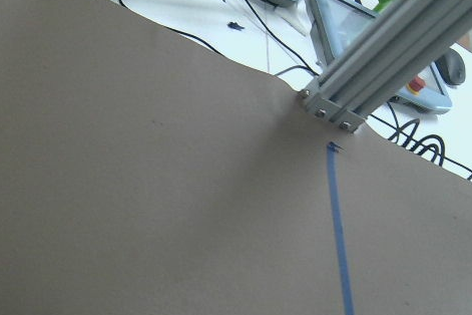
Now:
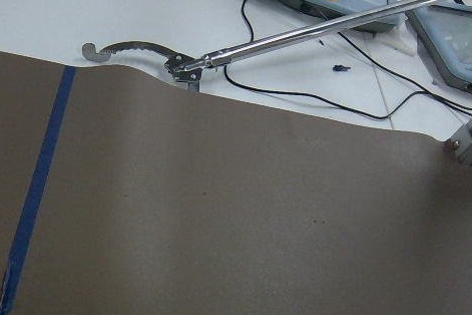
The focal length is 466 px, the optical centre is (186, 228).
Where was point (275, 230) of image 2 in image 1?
[109, 116]
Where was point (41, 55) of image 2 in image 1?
out of view
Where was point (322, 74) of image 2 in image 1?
[216, 26]
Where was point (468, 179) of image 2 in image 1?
[309, 126]
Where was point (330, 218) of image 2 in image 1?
[169, 121]
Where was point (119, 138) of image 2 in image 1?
out of view
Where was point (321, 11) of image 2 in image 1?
out of view
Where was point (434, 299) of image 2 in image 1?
[247, 210]
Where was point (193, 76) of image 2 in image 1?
out of view
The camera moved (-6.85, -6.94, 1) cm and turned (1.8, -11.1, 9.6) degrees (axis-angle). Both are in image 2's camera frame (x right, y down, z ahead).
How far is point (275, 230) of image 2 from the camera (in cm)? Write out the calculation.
Same point in image 1: (109, 116)
Lens distortion: small
Without the rotation = (109, 116) rotated by (-1.8, 11.1, -9.6) degrees = (184, 140)
Parallax in x = 184 - 275 = -91 px
Pixels from centre = 184 - 186 = -2 px
Depth = (focal length * move right - pixels from centre * move ahead) / parallax = (466 * (-6.85) - (-2) * 1) / (-91) = (-3192.1 - (-2)) / (-91) = -3190.1 / (-91) = 35.1 cm
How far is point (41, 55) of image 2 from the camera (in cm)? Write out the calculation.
Same point in image 1: out of view, so can't triangulate
Depth by eye: about 56.7 cm
